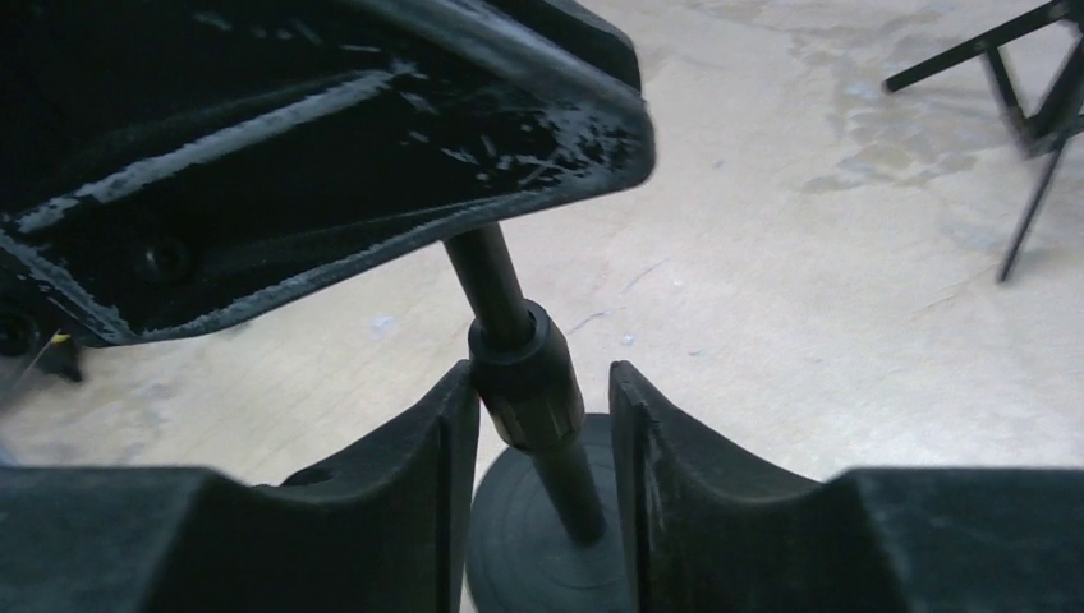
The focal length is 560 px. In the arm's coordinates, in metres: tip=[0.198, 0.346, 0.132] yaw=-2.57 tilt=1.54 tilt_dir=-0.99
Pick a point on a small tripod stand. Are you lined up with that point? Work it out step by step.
Small tripod stand: at (1051, 118)
Going straight down, the gripper lands at: (546, 372)
Gap right in the image ≈ 0.239 m
Gap up in the image ≈ 0.168 m
Image right, in the arm's axes = (cos(yaw), sin(yaw)) = (cos(-2.57), sin(-2.57)) = (-0.841, -0.541)
Image up, in the arm's axes = (-sin(yaw), cos(yaw)) = (0.541, -0.841)
Move = gap right × image right + gap up × image up = 0.239 × (-0.841, -0.541) + 0.168 × (0.541, -0.841) = (-0.110, -0.271) m
Goal = tip + move = (0.198, 0.346) + (-0.110, -0.271) = (0.088, 0.075) m
Length of the move = √((-0.110)² + (-0.271)²) = 0.292 m
Lined up (within 0.02 m)? 0.292 ≥ 0.02, so no
